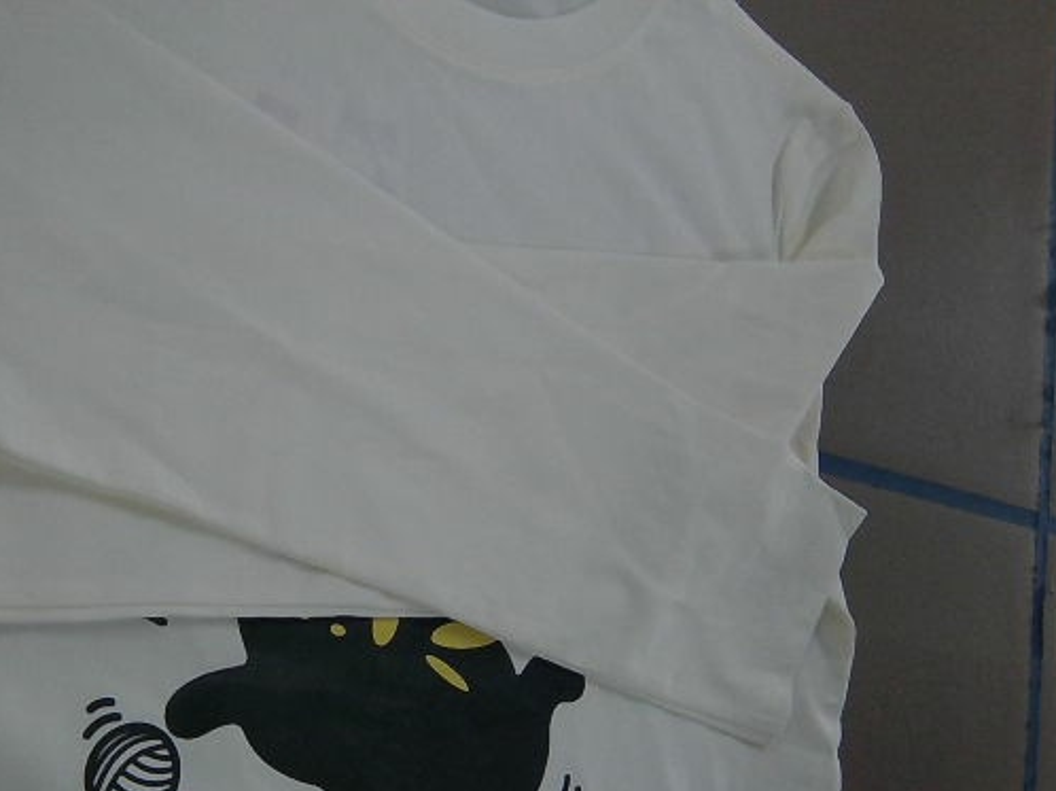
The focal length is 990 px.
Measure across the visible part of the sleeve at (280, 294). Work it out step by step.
Physical span ~ 14.1 cm
Opposite edges: (194, 523), (331, 160)
Span in the image = sqrt((331 - 194)**2 + (523 - 160)**2) = 388 px
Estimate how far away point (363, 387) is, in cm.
35.6
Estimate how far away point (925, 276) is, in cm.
51.3
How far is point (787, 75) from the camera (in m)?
0.473
